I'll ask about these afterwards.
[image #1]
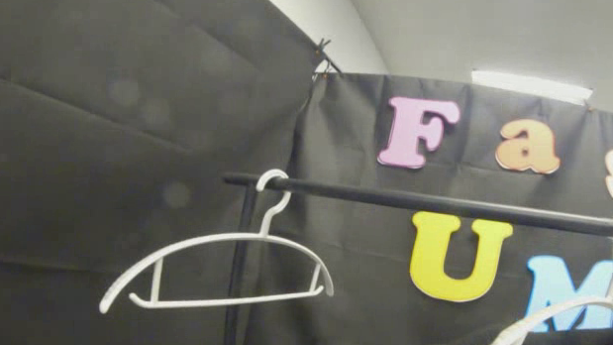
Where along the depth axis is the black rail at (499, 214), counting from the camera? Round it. 27 centimeters.
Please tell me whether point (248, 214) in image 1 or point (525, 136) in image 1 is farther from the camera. Point (525, 136) in image 1.
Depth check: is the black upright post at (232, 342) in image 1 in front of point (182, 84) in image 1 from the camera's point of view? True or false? True.
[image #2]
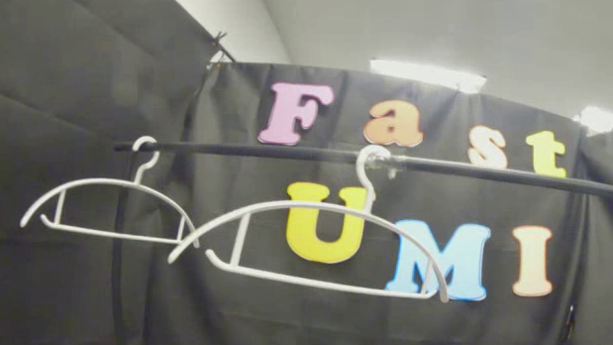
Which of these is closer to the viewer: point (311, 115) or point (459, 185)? Point (459, 185).
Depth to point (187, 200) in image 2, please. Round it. 125 centimeters.
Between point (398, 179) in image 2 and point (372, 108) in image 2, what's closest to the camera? Point (398, 179) in image 2.
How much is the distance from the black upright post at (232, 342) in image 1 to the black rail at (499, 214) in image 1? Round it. 45 centimeters.
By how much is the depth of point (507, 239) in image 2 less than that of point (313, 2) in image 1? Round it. 85 centimeters.
